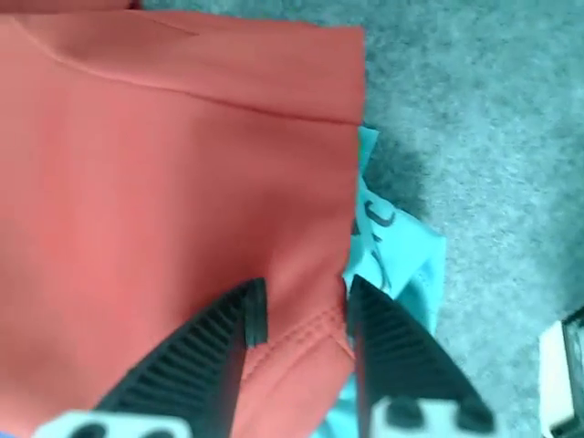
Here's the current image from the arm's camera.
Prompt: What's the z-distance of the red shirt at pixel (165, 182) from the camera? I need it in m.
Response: roughly 0.142 meters

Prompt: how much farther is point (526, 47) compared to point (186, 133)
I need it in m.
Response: roughly 0.024 meters

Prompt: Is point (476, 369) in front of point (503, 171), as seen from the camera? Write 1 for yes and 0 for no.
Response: 0

